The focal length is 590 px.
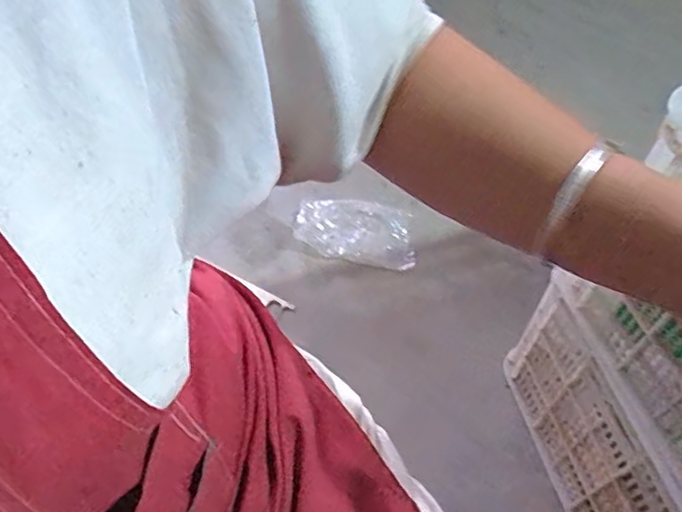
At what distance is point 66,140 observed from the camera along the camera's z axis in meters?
0.167

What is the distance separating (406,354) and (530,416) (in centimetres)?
24.1

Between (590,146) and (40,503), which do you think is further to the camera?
(590,146)

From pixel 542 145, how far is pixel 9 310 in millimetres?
228

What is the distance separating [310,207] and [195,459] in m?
0.975

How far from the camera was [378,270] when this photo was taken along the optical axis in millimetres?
1170

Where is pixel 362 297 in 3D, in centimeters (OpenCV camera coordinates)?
(4.4, 8.1, 115.8)

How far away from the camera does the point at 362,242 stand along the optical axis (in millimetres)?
1199

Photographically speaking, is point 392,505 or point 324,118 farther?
point 392,505

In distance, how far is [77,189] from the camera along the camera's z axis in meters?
0.174

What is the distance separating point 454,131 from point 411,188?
0.190 ft

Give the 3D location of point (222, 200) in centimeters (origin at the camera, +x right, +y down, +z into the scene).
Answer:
(-5.2, -2.5, 26.1)

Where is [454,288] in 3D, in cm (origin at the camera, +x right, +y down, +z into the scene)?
(22.5, 6.4, 116.5)

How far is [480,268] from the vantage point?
120.5 cm

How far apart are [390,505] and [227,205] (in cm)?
25.2

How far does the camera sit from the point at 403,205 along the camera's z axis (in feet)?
4.123

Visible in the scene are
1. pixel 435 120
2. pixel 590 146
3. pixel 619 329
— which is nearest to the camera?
pixel 590 146

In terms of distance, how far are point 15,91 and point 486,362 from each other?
1.016 metres

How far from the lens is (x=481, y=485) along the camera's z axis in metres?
0.980

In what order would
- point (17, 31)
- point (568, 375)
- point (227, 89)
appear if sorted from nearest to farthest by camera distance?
point (17, 31) < point (227, 89) < point (568, 375)

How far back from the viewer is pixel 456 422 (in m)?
1.046

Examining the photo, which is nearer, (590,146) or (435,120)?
(590,146)

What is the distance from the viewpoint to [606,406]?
77.0cm
